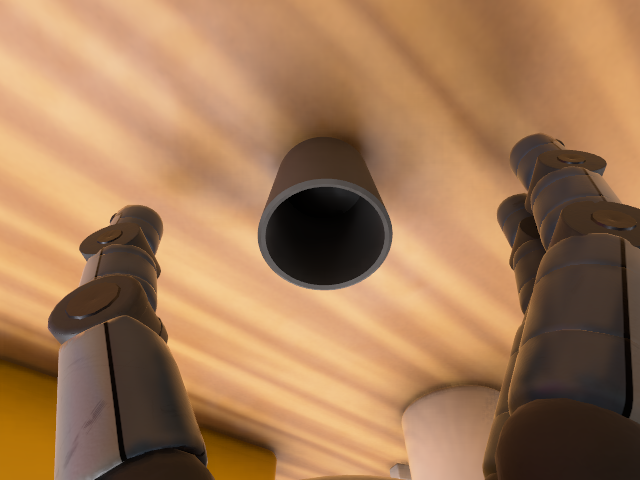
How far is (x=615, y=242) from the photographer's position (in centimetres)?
6.0

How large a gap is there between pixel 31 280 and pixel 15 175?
67mm

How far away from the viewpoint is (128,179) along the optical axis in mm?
149

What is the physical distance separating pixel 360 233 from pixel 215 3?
96 mm

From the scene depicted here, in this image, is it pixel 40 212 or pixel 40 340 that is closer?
pixel 40 212

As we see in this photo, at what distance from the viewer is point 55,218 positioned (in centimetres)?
16.0

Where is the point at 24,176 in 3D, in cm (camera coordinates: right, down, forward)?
(-13.3, -2.9, 14.8)

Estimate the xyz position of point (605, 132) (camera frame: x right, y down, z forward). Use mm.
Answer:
(120, -45, 138)

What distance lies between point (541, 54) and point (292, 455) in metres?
0.344

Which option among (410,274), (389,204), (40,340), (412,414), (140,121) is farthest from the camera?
(412,414)

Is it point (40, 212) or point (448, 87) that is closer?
point (448, 87)

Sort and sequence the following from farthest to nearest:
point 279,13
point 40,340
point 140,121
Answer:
point 40,340 → point 140,121 → point 279,13

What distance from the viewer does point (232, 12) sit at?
11.4 cm

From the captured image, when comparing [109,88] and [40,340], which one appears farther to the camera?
[40,340]

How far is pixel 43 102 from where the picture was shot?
13.0cm

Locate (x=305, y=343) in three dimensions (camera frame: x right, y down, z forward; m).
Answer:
(-0.009, 0.068, 0.215)

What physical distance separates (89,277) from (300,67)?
0.099m

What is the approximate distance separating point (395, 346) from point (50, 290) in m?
0.209

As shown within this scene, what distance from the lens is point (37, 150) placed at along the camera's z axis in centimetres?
14.1

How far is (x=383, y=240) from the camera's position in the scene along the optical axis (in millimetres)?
109

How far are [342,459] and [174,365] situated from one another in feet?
1.001

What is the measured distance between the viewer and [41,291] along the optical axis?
18.8 cm

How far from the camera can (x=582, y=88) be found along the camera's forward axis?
0.128 meters
